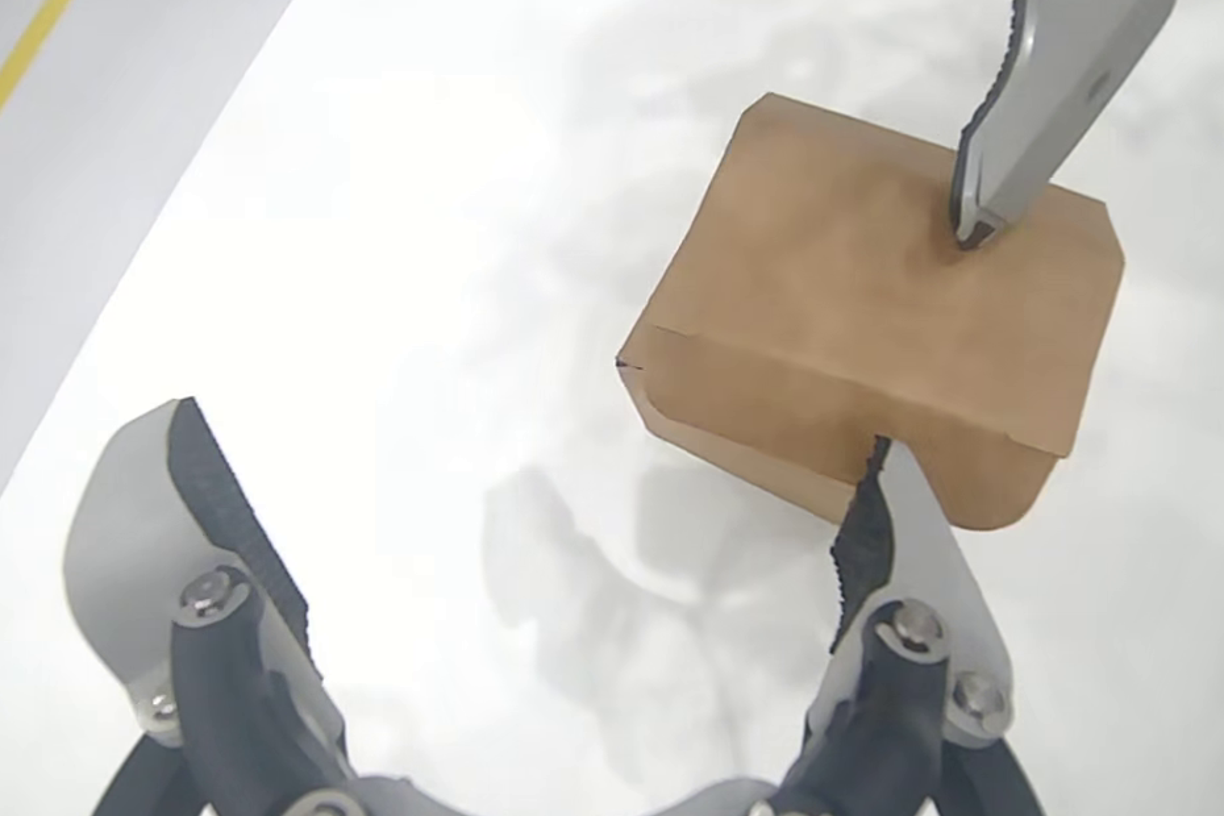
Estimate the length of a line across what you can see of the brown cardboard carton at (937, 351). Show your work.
Physical size ≈ 8.7 cm
Opposite edges: (672, 260), (1083, 401)
Size in pixels = √((1083 - 672)² + (401 - 260)²) = 435 px
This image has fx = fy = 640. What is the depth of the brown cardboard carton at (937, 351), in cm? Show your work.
Depth = focal length · physical size / size in pixels = 640 · 8.7 / 435 = 12.8 cm
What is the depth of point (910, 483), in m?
0.105
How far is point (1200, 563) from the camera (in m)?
0.190
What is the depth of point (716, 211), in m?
0.143
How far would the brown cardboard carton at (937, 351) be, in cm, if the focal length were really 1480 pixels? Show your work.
Depth = focal length · physical size / size in pixels = 1480 · 8.7 / 435 = 29.6 cm
